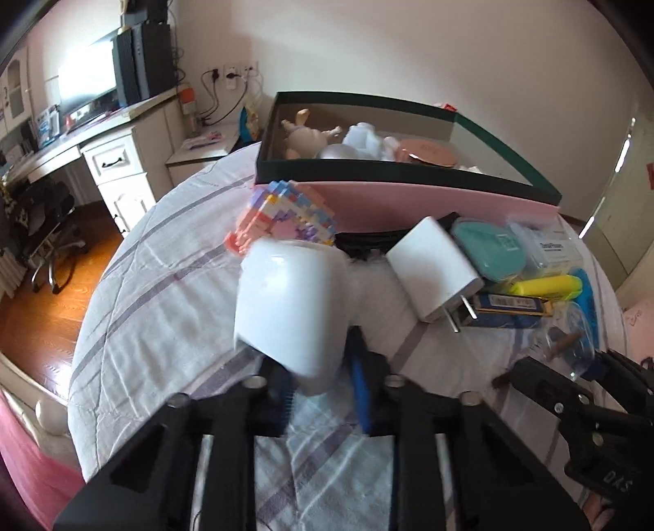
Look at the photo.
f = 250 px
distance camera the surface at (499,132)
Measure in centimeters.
112.7 cm
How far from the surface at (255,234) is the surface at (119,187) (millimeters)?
1057 mm
